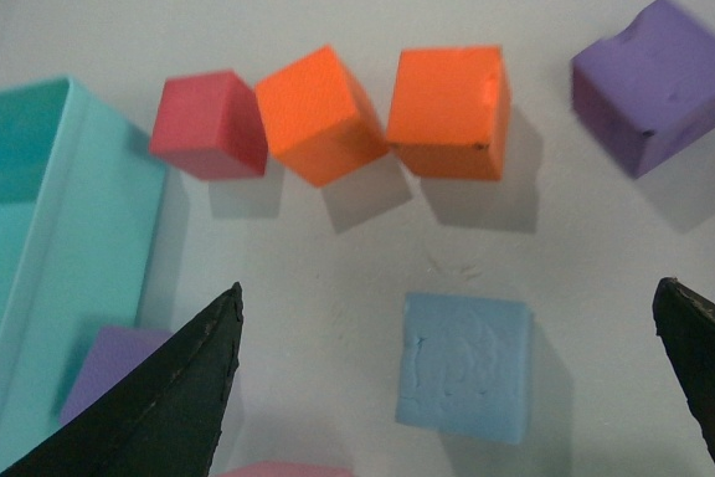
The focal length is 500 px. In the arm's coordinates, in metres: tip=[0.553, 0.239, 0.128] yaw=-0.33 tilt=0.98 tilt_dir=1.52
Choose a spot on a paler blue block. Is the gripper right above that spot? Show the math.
Paler blue block: at (464, 372)
Where the gripper would land: (517, 350)
Error right in the image ~ -0.024 m
Error up in the image ~ -0.008 m
Image right, in the arm's axes = (cos(yaw), sin(yaw)) = (cos(-0.33), sin(-0.33)) = (0.946, -0.324)
Image up, in the arm's axes = (-sin(yaw), cos(yaw)) = (0.324, 0.946)
Move = error right * image right + error up * image up = -0.024 * (0.946, -0.324) + (-0.008) * (0.324, 0.946) = (-0.025, 0.000) m
Goal = tip + move = (0.553, 0.239) + (-0.025, 0.000) = (0.528, 0.239) m
Distance to move = sqrt((-0.025)**2 + 0.000**2) = 0.025 m
Lined up (within 0.02 m)? 0.025 >= 0.02, so no
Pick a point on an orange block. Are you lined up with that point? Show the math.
Orange block: at (324, 132)
Where the gripper would land: (517, 350)
Error right in the image ~ -0.104 m
Error up in the image ~ 0.128 m
Image right, in the arm's axes = (cos(yaw), sin(yaw)) = (cos(-0.33), sin(-0.33)) = (0.946, -0.324)
Image up, in the arm's axes = (-sin(yaw), cos(yaw)) = (0.324, 0.946)
Move = error right * image right + error up * image up = -0.104 * (0.946, -0.324) + 0.128 * (0.324, 0.946) = (-0.057, 0.155) m
Goal = tip + move = (0.553, 0.239) + (-0.057, 0.155) = (0.496, 0.394) m
Distance to move = sqrt((-0.057)**2 + 0.155**2) = 0.165 m
Lined up (within 0.02 m)? 0.165 >= 0.02, so no
